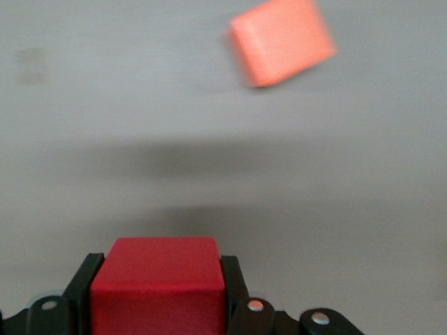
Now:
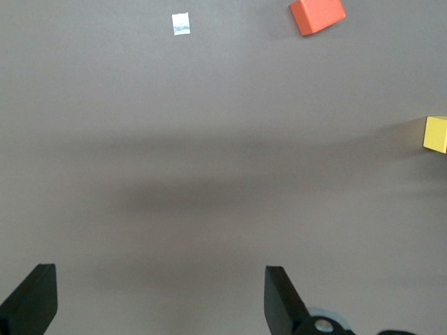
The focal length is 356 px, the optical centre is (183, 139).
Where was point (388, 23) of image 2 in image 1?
[417, 64]
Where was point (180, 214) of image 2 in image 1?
out of view
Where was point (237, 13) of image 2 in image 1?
[130, 47]
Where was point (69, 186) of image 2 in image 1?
out of view
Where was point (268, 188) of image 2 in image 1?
out of view
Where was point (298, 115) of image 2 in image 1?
[253, 232]
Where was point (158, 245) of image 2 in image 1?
out of view
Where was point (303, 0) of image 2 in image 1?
[243, 21]
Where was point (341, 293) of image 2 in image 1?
out of view
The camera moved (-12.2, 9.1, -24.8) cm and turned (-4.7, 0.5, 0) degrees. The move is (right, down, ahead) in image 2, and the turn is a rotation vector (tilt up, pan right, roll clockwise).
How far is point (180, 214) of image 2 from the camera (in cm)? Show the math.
In image 1: out of view, so can't triangulate
Depth: about 58.2 cm
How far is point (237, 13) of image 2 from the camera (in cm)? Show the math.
In image 1: (130, 47)
Lens distortion: small
Corrected for the turn = (130, 47) rotated by (4.7, -0.5, 0) degrees = (125, 15)
Disparity in x = 125 - 237 = -112 px
Pixels from centre = 125 - 183 = -58 px
Depth = (focal length * move right - pixels from centre * move ahead) / disparity = (356 * (-12.2) - (-58) * (-24.8)) / (-112) = (-4343.2 - 1438.4) / (-112) = -5781.6 / (-112) = 51.6 cm
